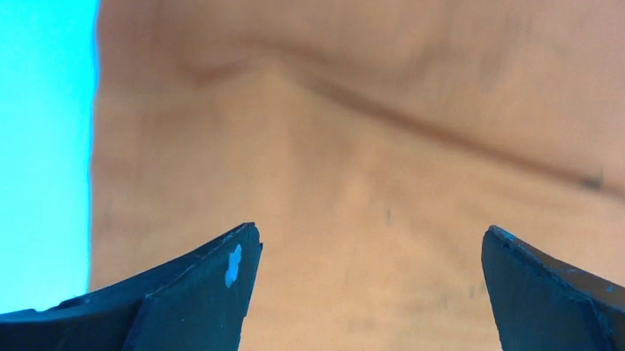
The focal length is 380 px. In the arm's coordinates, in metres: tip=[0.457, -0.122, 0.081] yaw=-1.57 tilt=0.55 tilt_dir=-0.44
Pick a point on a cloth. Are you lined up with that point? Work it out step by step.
Cloth: at (410, 150)
Spot straight below the gripper: (336, 177)
Error right in the image ≈ 0.041 m
Error up in the image ≈ 0.013 m
Image right, in the arm's axes = (cos(yaw), sin(yaw)) = (cos(-1.57), sin(-1.57)) = (0.001, -1.000)
Image up, in the arm's axes = (-sin(yaw), cos(yaw)) = (1.000, 0.001)
Move = error right × image right + error up × image up = 0.041 × (0.001, -1.000) + 0.013 × (1.000, 0.001) = (0.013, -0.041) m
Goal = tip + move = (0.457, -0.122) + (0.013, -0.041) = (0.470, -0.163) m
Distance to move = √(0.013² + (-0.041)²) = 0.043 m
Lined up (within 0.02 m)? 0.043 ≥ 0.02, so no
